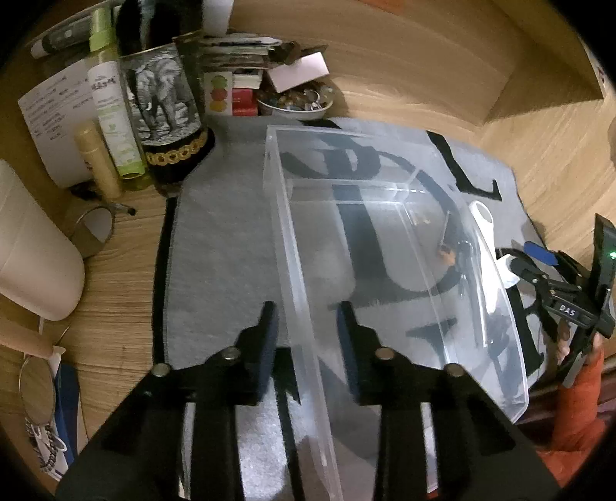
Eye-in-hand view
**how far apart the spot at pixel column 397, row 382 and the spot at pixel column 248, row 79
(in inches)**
11.0 inches

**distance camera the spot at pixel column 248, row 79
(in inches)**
7.9 inches

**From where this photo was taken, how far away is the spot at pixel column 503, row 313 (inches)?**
5.1 inches

